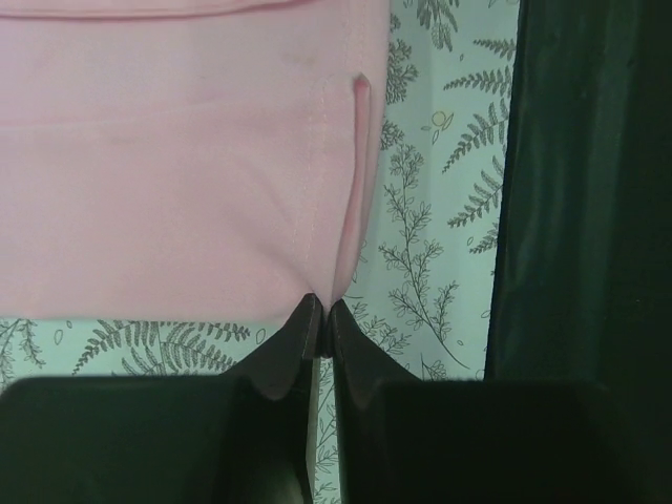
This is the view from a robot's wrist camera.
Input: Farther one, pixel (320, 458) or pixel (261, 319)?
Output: pixel (261, 319)
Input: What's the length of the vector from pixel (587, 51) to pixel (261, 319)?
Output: 0.224 metres
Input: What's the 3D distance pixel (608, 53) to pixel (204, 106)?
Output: 0.215 metres
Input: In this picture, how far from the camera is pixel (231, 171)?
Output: 0.205 metres
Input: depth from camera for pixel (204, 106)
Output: 0.202 metres
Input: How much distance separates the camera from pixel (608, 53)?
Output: 0.218 metres
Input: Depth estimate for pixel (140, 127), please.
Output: 0.205 metres
